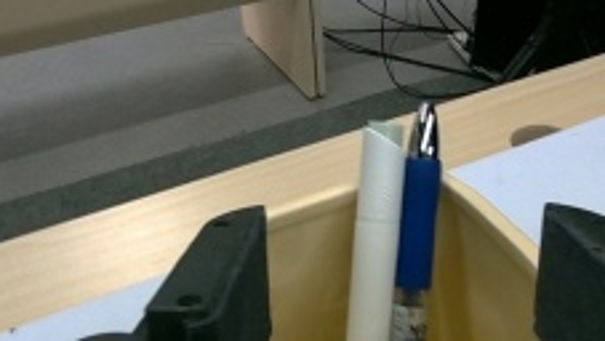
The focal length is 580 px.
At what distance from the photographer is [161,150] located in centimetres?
163.6

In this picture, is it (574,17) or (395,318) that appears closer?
(395,318)

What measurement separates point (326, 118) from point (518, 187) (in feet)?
4.524

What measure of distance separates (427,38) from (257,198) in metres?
1.765

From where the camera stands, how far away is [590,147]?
1.198ft

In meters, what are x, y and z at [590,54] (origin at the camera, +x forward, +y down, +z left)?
(1.329, -0.276, -0.686)

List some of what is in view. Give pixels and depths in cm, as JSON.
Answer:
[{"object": "white pen", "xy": [369, 289], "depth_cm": 16.4}, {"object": "blue pen", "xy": [411, 249], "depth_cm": 16.5}]

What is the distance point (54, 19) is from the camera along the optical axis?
138.6cm

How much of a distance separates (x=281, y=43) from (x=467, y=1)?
0.586m

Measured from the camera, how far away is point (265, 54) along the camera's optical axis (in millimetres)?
2058

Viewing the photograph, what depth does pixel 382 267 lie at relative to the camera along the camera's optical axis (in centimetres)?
16.4

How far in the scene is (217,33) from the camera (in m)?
2.244

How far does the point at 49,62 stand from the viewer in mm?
2138

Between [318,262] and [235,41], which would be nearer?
[318,262]

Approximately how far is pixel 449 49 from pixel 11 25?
1286 mm

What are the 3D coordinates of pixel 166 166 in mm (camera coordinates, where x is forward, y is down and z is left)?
(1573, -8, 354)

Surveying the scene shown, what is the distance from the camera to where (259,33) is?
196.9 cm

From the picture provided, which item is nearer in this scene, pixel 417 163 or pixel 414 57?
pixel 417 163
